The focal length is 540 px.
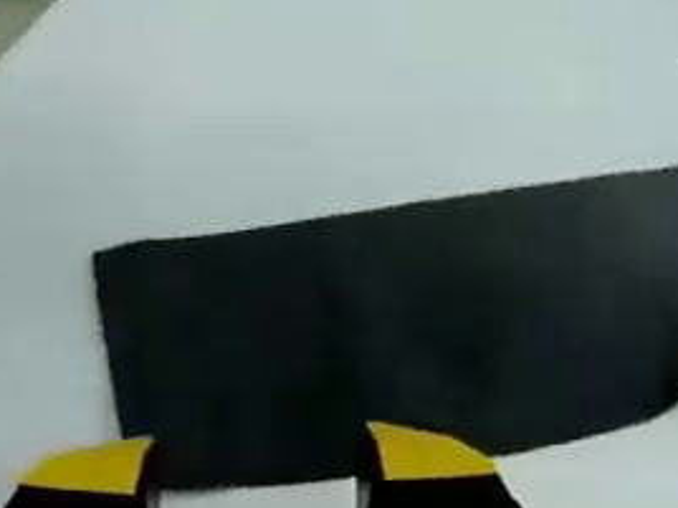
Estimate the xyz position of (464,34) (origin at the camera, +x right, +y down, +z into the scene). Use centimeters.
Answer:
(8.4, -13.6, 31.5)

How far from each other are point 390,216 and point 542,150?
105 mm

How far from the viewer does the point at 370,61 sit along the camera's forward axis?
277mm

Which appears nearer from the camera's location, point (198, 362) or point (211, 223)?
point (198, 362)

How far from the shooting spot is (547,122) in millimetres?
278

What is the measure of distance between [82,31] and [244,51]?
0.310ft

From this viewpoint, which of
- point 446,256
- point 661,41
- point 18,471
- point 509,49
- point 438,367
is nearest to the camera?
point 18,471

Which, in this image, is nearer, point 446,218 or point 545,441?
point 545,441

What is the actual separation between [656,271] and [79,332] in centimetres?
24.2

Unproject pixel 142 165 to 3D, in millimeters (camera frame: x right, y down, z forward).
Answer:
(-80, -36, 208)

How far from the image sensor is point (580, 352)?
0.193 metres

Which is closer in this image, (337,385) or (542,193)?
(337,385)

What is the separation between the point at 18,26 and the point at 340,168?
169.4 cm

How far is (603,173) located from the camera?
0.262 metres

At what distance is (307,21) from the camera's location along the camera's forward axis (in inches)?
11.48

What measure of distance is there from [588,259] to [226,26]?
0.223 metres

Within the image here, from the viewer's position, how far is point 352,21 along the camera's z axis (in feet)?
0.985

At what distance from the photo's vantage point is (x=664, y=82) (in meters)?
0.346

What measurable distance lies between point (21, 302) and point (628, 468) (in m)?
0.231

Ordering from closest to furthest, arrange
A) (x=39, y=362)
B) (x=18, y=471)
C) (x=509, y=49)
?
(x=18, y=471)
(x=39, y=362)
(x=509, y=49)

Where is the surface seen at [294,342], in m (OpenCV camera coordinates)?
(-0.014, 0.029, 0.176)

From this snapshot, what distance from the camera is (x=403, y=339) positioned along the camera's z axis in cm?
18.4

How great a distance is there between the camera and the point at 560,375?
0.187m
